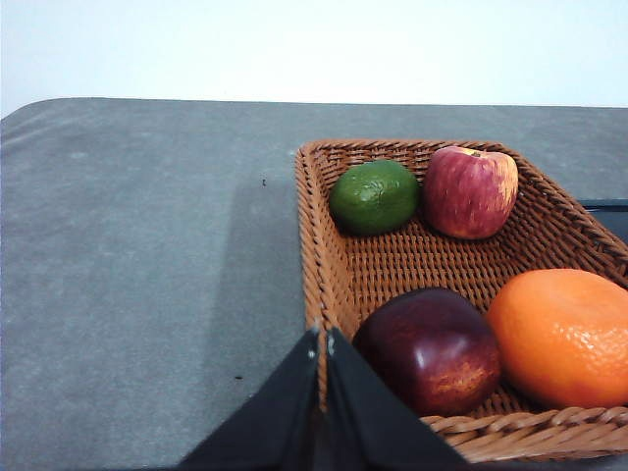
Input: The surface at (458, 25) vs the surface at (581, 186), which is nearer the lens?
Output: The surface at (581, 186)
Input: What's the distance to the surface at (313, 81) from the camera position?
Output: Approx. 69.4 cm
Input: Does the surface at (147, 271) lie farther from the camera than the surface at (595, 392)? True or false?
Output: True
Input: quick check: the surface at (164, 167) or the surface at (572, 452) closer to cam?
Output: The surface at (572, 452)
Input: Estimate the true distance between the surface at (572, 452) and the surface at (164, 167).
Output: Approx. 44.5 cm
